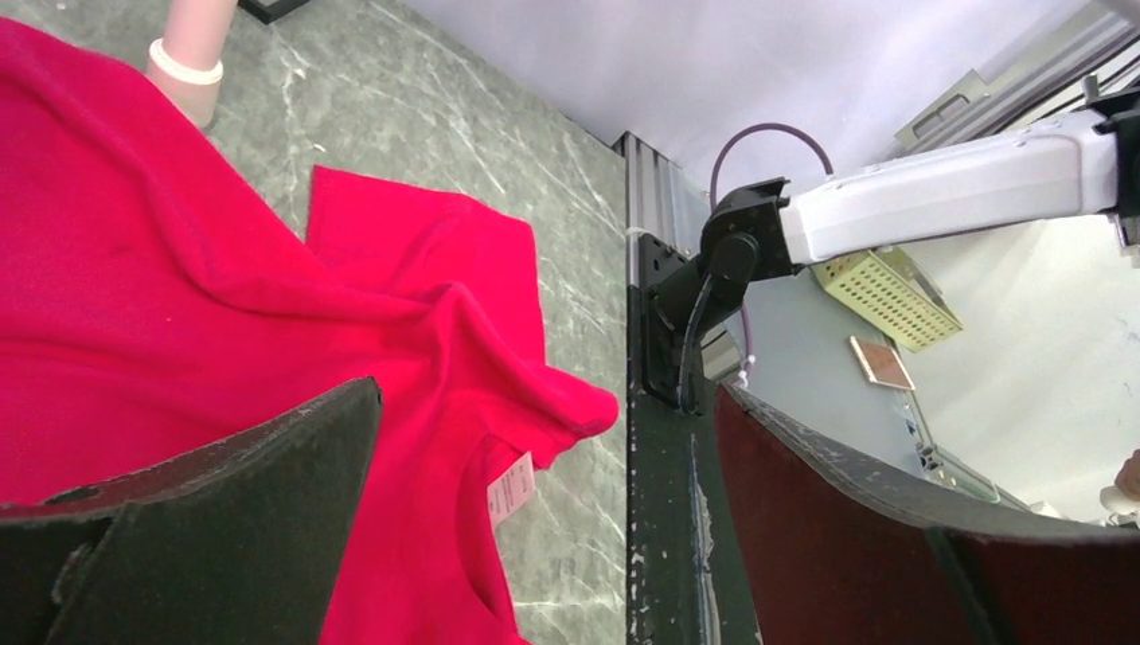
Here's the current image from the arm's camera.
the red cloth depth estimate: 10.8 inches.
